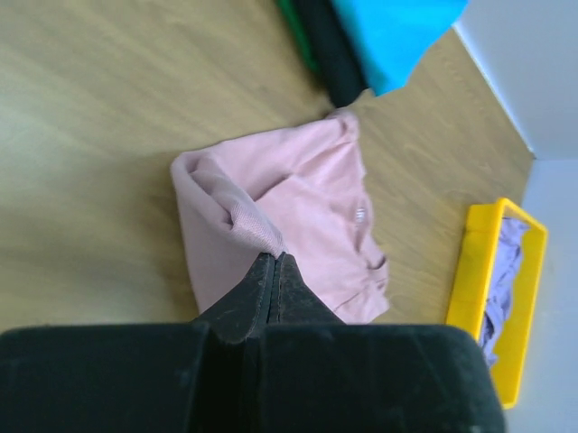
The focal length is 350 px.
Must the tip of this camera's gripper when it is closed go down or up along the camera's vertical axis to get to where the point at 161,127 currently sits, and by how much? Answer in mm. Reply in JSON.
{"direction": "up", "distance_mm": 96}

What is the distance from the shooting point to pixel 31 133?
24.5 centimetres

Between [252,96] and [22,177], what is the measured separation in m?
0.206

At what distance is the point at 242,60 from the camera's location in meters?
0.340

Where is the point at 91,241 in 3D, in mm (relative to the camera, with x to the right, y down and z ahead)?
(-156, 15, 274)

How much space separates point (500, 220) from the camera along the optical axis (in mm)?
587

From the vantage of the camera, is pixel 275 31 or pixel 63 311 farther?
pixel 275 31

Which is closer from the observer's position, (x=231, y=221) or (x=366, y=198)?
(x=231, y=221)

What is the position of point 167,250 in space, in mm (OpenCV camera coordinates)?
(-109, 25, 311)

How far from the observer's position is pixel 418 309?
22.32 inches

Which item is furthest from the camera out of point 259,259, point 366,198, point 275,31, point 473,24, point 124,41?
point 473,24

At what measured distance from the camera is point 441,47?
1.790 feet

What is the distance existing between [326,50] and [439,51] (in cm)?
29.6

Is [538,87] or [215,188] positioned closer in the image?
[215,188]

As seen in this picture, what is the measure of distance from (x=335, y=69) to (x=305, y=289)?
30.7 cm

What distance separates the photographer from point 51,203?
256 millimetres

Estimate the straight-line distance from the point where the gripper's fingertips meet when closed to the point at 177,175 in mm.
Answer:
159

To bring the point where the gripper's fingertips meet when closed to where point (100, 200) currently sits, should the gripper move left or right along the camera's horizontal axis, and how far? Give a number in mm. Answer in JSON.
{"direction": "left", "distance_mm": 144}

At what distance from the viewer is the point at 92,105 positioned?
0.875 ft

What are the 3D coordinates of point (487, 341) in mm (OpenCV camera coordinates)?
(372, 228, 665)

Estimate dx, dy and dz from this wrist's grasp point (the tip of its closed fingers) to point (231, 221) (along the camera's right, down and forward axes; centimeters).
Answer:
(-3.3, -1.6, 8.1)

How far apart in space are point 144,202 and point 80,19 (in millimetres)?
142

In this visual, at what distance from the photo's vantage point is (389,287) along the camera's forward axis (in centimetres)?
51.4

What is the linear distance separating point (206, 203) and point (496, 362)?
0.744m

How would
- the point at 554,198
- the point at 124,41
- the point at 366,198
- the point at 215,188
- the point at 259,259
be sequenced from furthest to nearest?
the point at 554,198, the point at 366,198, the point at 124,41, the point at 215,188, the point at 259,259

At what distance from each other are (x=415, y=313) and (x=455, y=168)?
25.6 centimetres

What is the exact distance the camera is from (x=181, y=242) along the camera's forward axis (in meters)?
0.319
